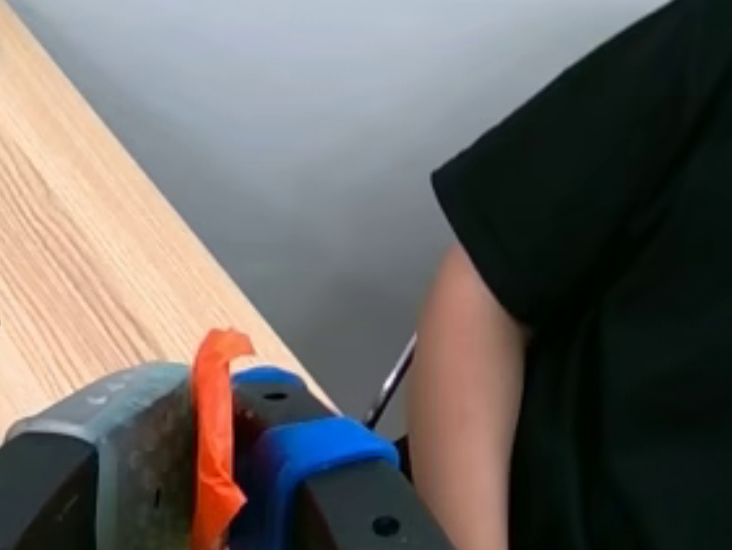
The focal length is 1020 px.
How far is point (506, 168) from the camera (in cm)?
69.3
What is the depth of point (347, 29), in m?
0.846
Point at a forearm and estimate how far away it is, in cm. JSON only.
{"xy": [467, 363], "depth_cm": 72.7}
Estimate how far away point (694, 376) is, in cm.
63.1
